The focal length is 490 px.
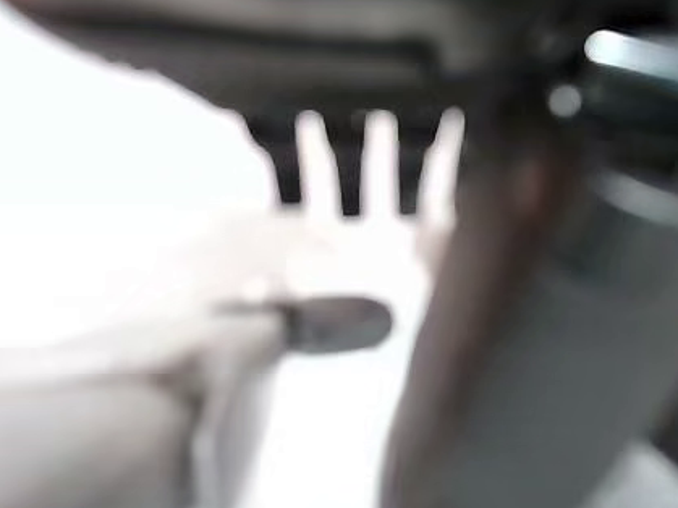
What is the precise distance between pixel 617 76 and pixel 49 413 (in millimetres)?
119

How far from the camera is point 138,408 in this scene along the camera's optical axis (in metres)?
0.120

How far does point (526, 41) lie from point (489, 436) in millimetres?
48

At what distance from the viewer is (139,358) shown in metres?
0.147

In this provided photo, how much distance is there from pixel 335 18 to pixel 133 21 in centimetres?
2.1

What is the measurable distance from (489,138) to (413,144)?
3.14 inches

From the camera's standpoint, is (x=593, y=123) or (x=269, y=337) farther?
(x=269, y=337)

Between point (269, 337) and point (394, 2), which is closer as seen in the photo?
point (394, 2)

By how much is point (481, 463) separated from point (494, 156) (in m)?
0.042

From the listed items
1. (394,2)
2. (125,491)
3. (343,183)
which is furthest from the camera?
(343,183)

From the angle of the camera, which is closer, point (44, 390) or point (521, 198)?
point (521, 198)

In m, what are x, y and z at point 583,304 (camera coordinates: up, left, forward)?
(-0.005, -0.025, 0.048)

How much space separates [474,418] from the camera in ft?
0.206

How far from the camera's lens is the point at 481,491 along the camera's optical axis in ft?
0.231

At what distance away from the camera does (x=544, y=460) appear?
6.3 centimetres

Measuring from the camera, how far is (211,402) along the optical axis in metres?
0.132

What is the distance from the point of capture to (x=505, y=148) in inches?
2.19

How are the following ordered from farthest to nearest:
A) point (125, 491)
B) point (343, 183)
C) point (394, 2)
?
1. point (343, 183)
2. point (125, 491)
3. point (394, 2)

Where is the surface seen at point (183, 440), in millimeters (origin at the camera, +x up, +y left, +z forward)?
(-44, 36, 120)

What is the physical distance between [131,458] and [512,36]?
10.7cm

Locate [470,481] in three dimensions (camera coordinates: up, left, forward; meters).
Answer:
(-0.033, -0.019, 0.070)

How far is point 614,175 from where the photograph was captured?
0.043 metres

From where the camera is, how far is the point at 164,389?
0.131 m
